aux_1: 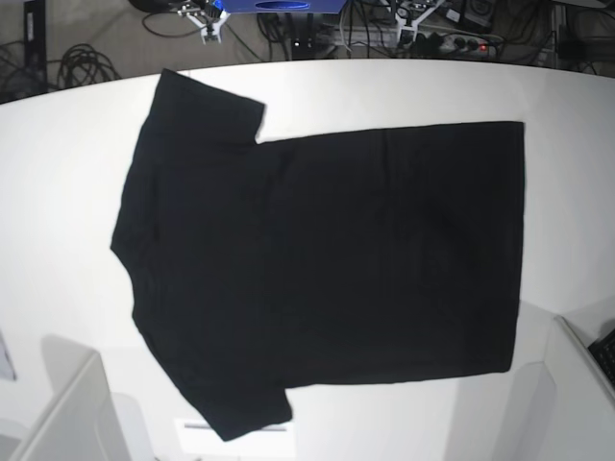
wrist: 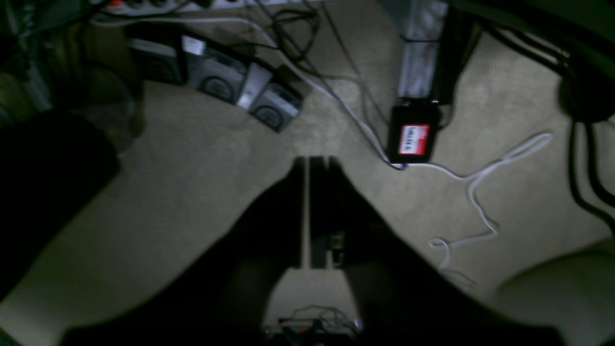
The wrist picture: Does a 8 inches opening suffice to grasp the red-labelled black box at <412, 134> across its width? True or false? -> True
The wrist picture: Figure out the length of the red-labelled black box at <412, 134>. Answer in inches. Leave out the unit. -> 5.7
